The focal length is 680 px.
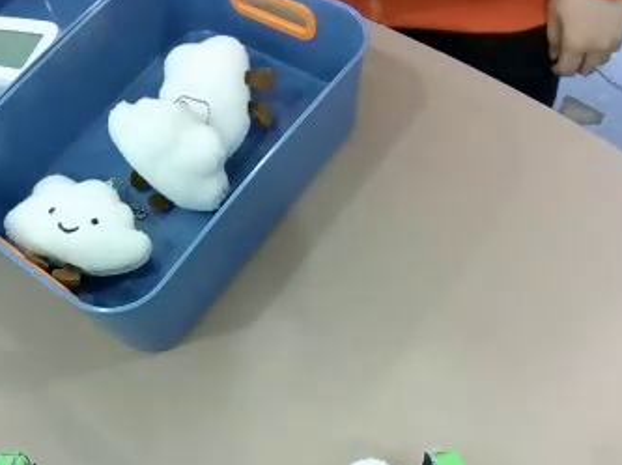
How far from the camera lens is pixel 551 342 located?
445mm

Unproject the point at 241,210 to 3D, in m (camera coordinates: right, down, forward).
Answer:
(-0.042, -0.014, 0.414)

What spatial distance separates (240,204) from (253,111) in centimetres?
14.2

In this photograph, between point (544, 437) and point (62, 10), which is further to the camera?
point (62, 10)

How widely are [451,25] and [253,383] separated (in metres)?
0.43

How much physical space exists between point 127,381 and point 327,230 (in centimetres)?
17.8

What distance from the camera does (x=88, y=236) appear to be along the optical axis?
43.5cm

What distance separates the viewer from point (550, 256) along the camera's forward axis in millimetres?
475

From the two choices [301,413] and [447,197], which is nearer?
[301,413]

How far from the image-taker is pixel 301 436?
42.2 centimetres

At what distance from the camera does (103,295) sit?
1.536 ft

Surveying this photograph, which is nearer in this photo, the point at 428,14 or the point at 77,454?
the point at 77,454

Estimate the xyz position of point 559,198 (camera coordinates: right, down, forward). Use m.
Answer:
(0.191, -0.028, 0.497)

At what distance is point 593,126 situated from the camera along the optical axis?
1.62 m

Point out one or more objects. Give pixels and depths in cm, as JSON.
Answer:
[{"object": "smiling plush", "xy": [79, 226], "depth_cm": 43.7}]

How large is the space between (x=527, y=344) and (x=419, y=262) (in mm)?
96

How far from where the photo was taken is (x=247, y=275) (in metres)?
0.48

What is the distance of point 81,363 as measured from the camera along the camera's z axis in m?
0.45
